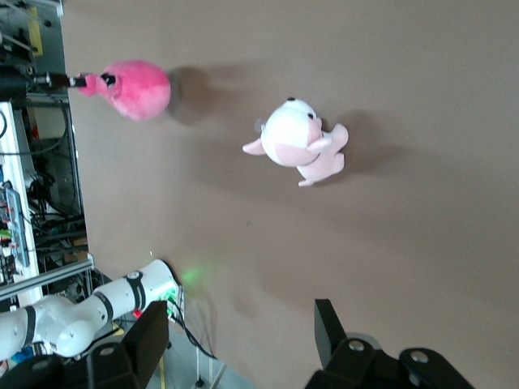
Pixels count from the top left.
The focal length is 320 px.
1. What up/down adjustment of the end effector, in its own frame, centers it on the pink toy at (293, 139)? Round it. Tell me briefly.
4 in up relative to the gripper axis.
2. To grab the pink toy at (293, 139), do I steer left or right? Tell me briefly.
Easy: right.
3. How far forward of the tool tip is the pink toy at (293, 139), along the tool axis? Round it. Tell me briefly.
Estimated 14 in.
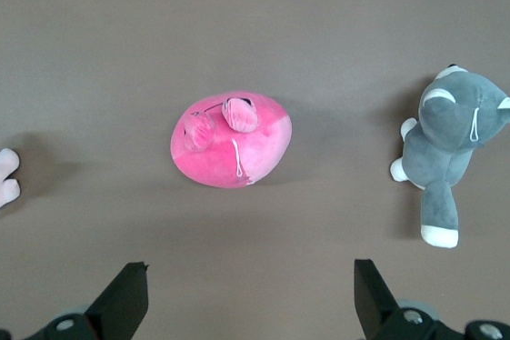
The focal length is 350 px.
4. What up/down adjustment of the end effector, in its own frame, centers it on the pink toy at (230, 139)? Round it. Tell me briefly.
1 in up relative to the gripper axis.
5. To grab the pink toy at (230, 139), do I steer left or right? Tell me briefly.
Easy: left.
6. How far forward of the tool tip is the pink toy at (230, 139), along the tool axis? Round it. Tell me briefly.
Estimated 12 in.
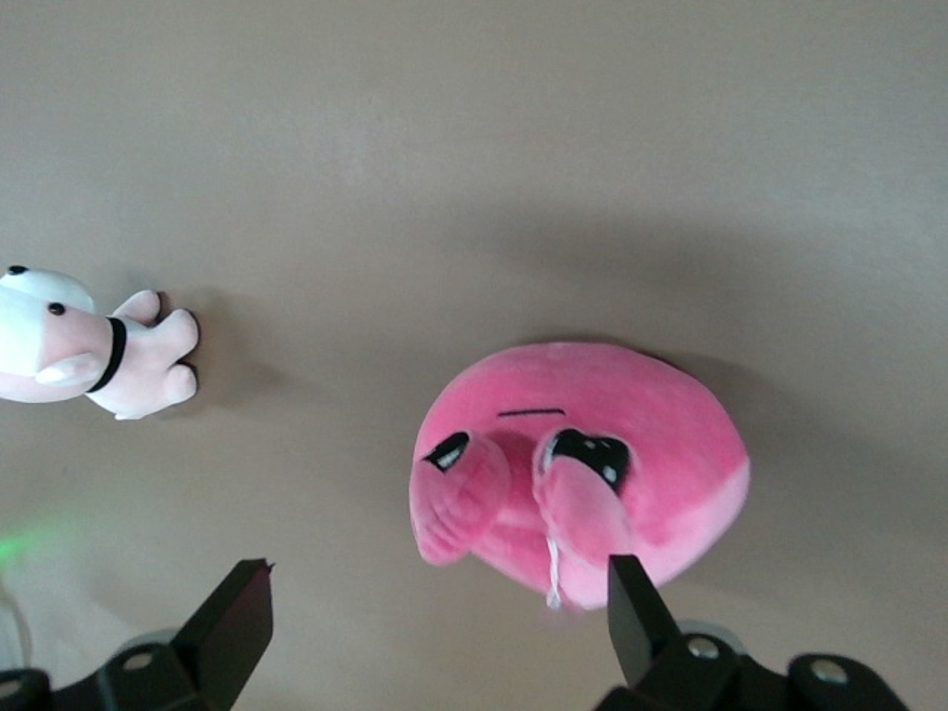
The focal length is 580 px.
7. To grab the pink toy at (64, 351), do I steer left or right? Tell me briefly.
Easy: left.
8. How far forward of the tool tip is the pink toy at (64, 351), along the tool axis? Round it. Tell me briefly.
Estimated 12 in.
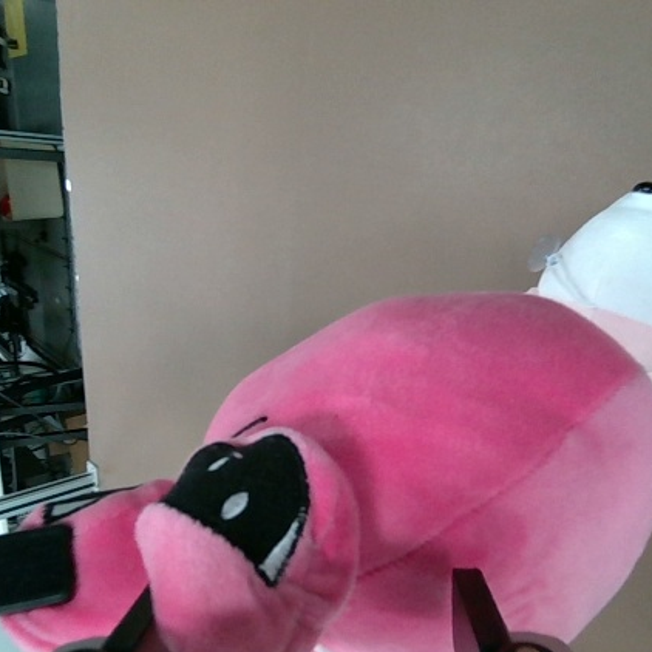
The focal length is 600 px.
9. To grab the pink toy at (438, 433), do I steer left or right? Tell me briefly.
Easy: right.
